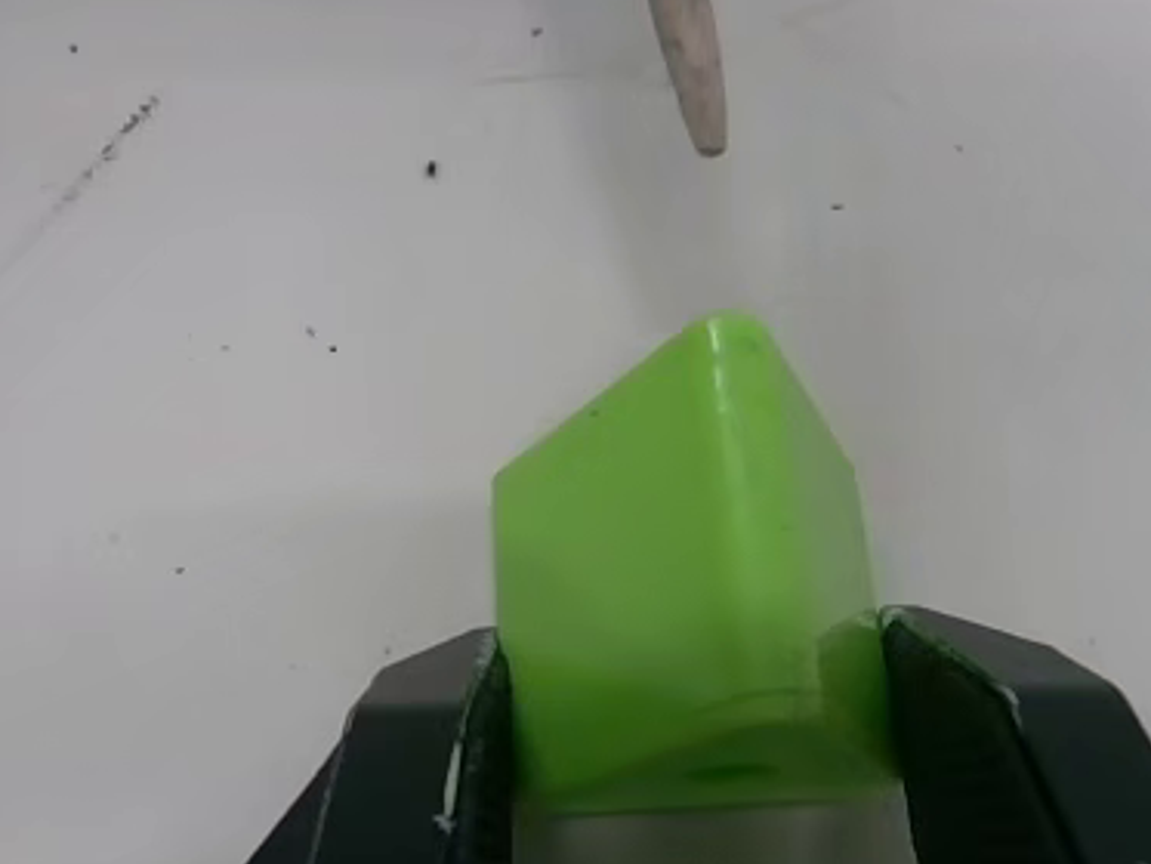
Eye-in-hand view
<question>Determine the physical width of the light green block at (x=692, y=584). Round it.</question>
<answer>3 cm</answer>
